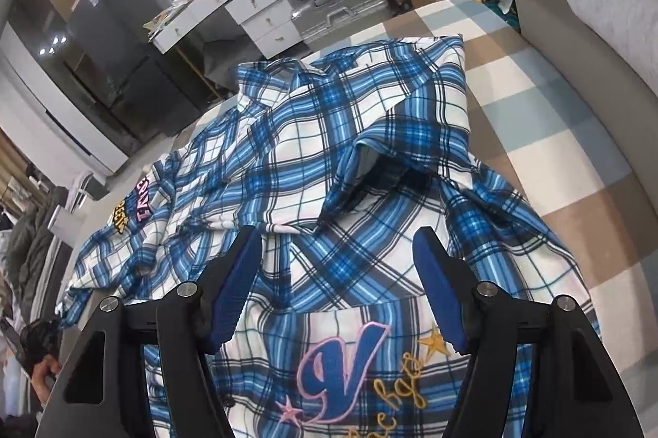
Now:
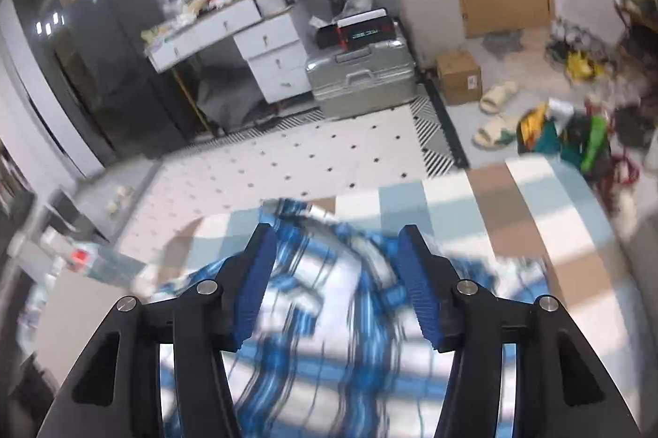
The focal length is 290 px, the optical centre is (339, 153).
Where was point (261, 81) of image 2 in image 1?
[257, 41]
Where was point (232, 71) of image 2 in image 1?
[232, 41]
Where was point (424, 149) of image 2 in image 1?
hidden
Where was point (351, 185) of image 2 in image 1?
hidden
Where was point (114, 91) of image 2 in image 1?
[126, 81]
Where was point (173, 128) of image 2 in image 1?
[186, 101]
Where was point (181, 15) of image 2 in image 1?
out of view
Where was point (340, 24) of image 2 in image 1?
out of view
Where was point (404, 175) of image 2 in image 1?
hidden
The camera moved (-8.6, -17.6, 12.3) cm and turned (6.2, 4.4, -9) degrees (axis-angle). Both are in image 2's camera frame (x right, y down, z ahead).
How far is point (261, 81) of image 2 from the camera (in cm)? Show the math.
Same point in image 1: (257, 41)
Lens distortion: too large to triangulate
Depth ~ 133.8 cm
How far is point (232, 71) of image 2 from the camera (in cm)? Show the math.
Same point in image 1: (232, 41)
Lens distortion: too large to triangulate
Depth ~ 166.6 cm
